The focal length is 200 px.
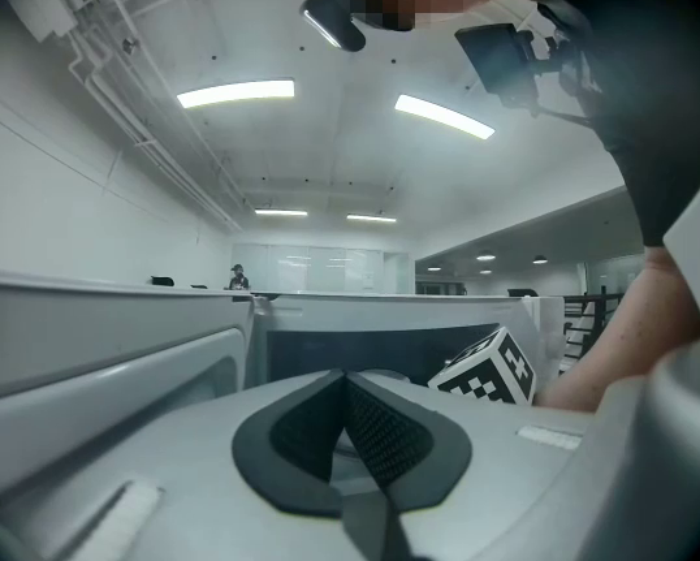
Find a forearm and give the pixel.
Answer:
(630, 336)

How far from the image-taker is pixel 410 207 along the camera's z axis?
19.597 feet

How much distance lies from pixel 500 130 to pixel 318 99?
3077 millimetres

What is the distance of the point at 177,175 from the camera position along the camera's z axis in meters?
2.241

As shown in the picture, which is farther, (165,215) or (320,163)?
(320,163)

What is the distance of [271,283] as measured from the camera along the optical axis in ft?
17.662

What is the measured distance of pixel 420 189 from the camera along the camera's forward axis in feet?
16.618

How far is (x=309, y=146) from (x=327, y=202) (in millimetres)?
2400

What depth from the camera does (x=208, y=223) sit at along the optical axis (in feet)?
13.972

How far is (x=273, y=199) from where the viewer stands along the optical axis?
544.6 cm

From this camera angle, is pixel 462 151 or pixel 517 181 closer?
pixel 517 181

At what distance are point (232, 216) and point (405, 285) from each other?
574.6 centimetres

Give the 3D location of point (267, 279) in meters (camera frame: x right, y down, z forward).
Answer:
(-2.372, -0.035, 5.373)

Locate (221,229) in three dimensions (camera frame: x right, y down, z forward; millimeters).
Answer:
(-3718, -1477, 4989)

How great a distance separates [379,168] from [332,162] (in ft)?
3.610

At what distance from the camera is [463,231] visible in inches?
167.53

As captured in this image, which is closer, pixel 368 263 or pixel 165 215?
pixel 165 215

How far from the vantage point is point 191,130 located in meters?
2.305
